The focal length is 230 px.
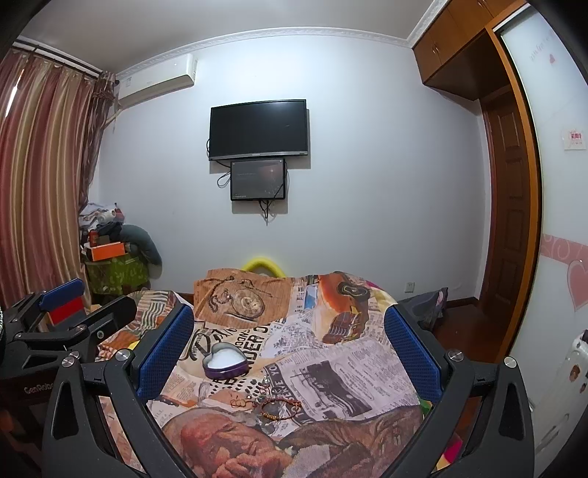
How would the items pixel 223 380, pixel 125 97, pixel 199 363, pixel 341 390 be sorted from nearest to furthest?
pixel 341 390
pixel 223 380
pixel 199 363
pixel 125 97

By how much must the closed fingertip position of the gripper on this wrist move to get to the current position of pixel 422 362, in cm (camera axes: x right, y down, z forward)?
(5.5, 1.3, -5.7)

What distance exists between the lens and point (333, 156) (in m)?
1.541

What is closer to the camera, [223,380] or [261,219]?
[223,380]

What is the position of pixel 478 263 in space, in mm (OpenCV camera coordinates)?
(1845, 193, 1597)

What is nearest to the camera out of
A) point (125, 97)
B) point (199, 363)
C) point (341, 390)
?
point (341, 390)

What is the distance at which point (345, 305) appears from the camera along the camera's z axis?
2.651 feet

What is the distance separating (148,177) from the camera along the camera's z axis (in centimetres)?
164.5

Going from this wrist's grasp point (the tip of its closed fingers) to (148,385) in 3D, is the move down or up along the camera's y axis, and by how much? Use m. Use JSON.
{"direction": "down", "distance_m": 0.018}

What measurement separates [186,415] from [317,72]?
80.12 inches

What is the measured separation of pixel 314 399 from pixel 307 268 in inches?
54.44

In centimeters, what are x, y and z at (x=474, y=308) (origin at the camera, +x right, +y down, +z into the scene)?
(184.0, 64.1, 159.1)

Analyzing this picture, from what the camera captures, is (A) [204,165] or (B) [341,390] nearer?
(B) [341,390]

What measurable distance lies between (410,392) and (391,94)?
6.372 ft

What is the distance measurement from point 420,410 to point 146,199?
2133 millimetres

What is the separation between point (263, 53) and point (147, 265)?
6.914 feet

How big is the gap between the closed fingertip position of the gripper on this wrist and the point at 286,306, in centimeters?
78.8

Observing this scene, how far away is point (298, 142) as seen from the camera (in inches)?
58.37

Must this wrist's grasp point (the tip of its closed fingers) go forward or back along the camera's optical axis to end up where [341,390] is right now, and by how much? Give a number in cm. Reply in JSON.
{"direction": "forward", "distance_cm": 22.6}

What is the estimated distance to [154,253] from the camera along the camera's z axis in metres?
1.652

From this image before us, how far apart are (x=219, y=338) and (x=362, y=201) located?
1.381 m

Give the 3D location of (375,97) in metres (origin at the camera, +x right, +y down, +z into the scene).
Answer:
(0.695, -1.140, 1.425)

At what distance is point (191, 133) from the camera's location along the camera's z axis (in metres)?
1.564

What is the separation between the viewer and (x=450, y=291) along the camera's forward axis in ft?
5.470

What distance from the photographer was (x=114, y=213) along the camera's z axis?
1458 millimetres

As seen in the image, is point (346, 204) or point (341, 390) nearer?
point (341, 390)

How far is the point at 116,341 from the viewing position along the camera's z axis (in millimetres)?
684
